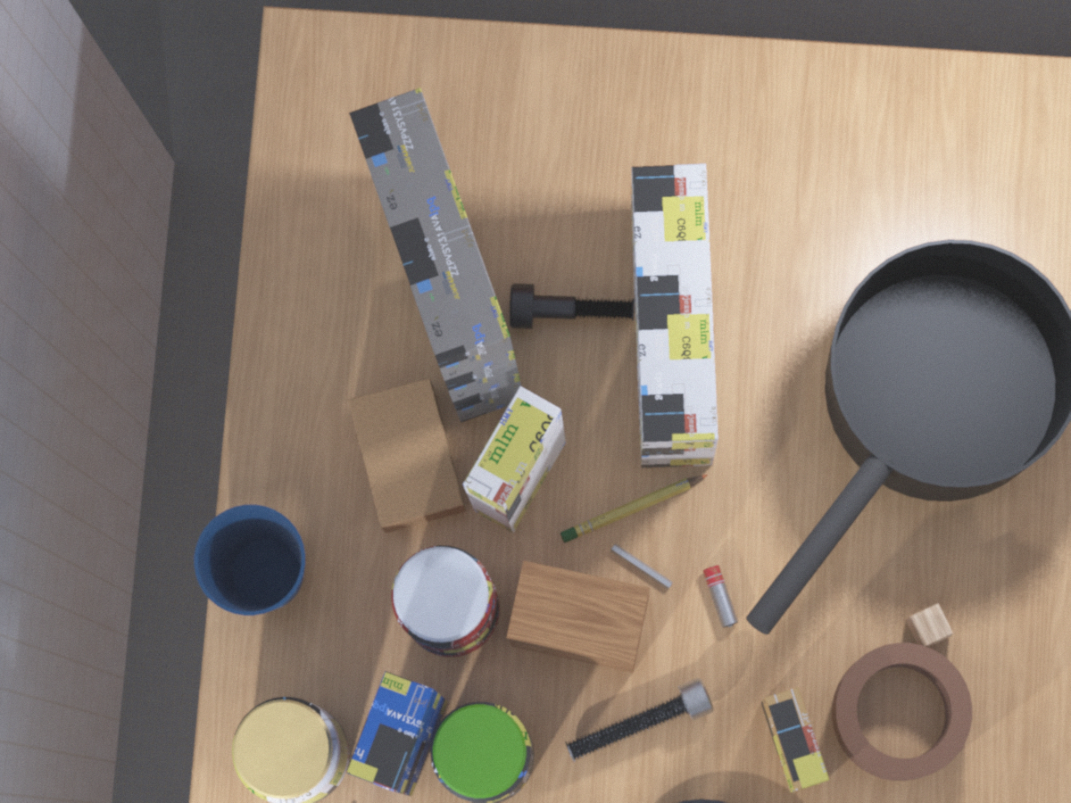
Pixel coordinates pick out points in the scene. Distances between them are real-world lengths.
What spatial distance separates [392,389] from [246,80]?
2.793ft

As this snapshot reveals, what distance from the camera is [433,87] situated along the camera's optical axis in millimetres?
2399

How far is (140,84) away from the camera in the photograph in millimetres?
3074

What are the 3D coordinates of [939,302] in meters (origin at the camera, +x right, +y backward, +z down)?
(0.337, -2.351, -0.083)

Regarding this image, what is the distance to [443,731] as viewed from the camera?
7.196 ft

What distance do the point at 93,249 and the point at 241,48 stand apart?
49.1 cm

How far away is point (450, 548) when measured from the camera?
7.202 ft

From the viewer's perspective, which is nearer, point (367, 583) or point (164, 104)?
point (367, 583)

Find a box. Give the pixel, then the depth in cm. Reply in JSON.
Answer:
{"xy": [794, 740], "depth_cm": 221.9}

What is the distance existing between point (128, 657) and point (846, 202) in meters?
1.017

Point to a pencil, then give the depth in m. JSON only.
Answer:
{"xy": [629, 508], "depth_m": 2.327}

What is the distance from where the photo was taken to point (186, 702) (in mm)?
2964

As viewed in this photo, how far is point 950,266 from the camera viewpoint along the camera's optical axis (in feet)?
7.622

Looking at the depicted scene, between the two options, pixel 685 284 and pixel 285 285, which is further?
pixel 285 285

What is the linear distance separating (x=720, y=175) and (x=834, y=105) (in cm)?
11.4

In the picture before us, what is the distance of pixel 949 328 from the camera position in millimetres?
2347

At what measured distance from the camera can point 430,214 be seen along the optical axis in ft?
6.828

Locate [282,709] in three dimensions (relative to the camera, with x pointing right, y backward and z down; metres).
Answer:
(-0.198, -2.201, 0.241)
